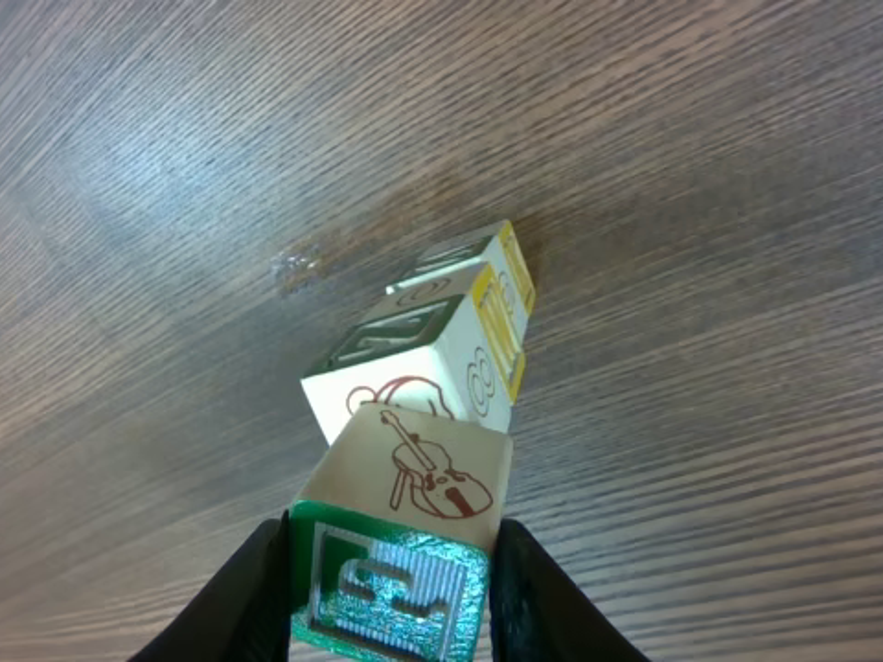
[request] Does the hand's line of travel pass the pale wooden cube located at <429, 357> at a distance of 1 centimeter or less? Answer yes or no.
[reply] No.
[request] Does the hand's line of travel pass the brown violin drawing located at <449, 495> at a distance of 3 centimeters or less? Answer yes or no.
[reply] Yes.
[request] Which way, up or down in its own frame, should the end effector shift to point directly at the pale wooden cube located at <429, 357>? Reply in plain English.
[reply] For pointing at the pale wooden cube located at <429, 357>, the required vertical shift in the end effector's frame is up.
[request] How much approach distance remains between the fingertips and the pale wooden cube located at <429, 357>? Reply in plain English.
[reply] The remaining forward travel before the fingers are even with the pale wooden cube located at <429, 357> is 0.023 meters.
